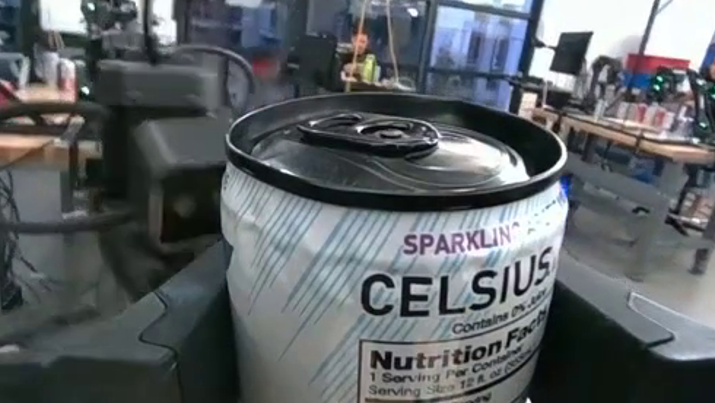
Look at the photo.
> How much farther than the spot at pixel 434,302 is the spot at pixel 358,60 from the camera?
400.6 cm
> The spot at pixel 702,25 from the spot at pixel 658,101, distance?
118.6 cm
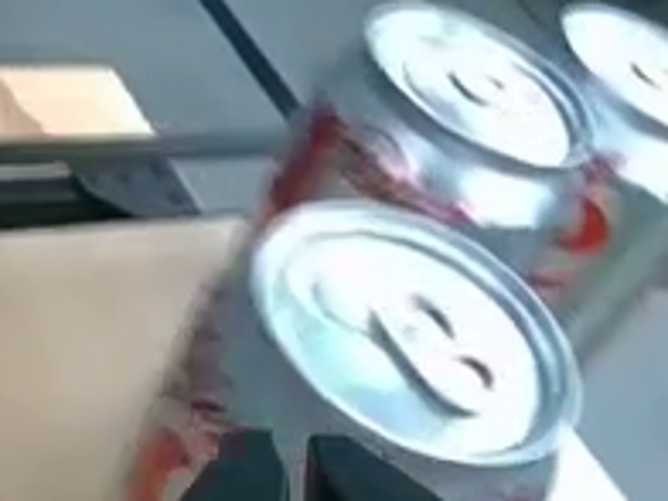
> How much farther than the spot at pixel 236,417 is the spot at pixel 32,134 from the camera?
44.0 cm
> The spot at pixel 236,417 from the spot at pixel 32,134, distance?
47.4 cm
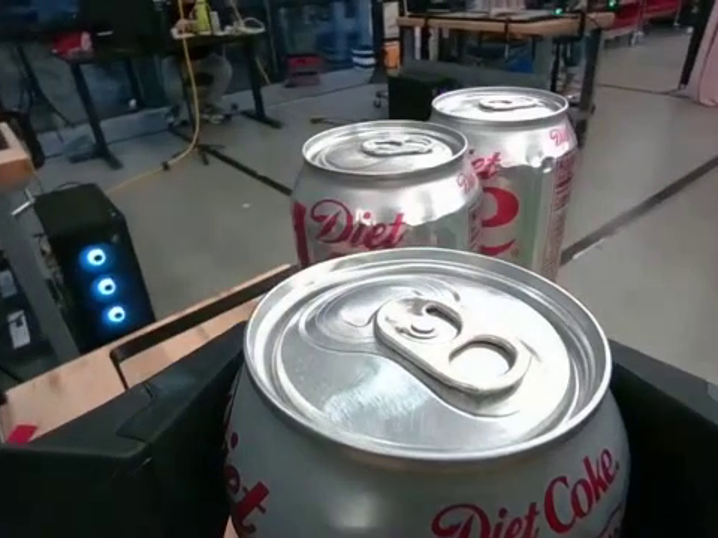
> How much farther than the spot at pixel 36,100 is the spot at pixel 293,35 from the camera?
100.4 cm
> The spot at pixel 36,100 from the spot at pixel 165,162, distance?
122.6 cm
